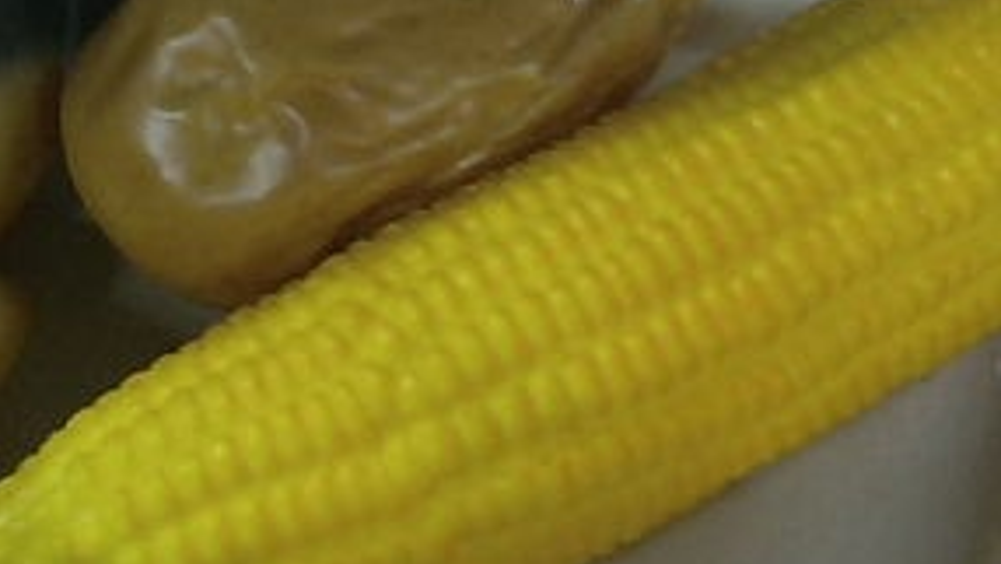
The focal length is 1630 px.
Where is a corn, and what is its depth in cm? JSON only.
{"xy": [617, 327], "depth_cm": 18.1}
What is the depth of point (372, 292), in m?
0.18
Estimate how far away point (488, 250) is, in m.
0.18
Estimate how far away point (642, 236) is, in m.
0.18
